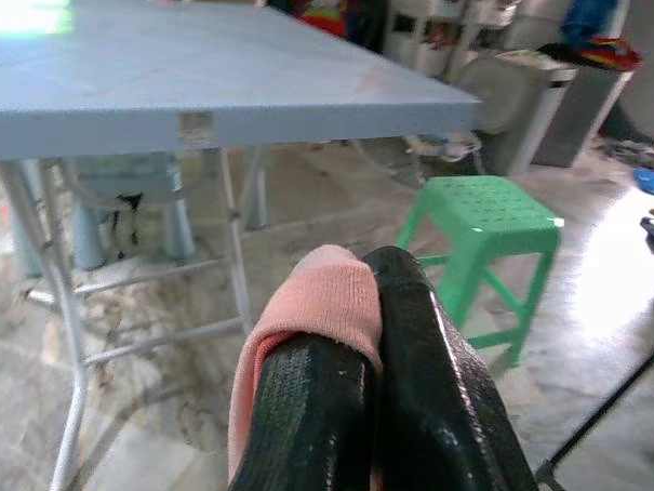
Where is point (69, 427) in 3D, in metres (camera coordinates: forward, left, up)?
(0.811, 0.475, -0.336)

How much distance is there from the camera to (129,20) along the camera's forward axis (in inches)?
28.19

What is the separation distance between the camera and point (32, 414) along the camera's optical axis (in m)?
0.900

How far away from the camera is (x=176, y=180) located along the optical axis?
98.3 cm

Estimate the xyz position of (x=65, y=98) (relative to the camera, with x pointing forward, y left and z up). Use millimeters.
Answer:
(377, 228, 128)

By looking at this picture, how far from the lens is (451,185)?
1056mm

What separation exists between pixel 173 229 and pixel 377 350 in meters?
1.328

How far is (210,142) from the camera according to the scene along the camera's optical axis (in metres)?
0.423

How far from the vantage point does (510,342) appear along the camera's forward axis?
1147 millimetres

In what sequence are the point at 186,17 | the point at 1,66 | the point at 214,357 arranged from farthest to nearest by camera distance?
the point at 214,357 → the point at 186,17 → the point at 1,66

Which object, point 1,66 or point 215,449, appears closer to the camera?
point 1,66

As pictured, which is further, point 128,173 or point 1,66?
point 128,173

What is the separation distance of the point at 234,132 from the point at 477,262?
64.8 centimetres

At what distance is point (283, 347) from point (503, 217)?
97.1 cm

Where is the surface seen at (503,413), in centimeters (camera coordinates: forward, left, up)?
(6.3, -2.5, -2.4)

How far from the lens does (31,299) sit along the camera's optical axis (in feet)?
3.738

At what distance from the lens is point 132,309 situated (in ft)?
3.786

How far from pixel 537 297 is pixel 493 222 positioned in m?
0.285

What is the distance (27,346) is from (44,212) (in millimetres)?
433

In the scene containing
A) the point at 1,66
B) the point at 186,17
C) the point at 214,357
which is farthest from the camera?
the point at 214,357

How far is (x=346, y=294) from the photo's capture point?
0.070 meters

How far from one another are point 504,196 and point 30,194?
95.6 cm

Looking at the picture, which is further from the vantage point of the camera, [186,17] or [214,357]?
[214,357]
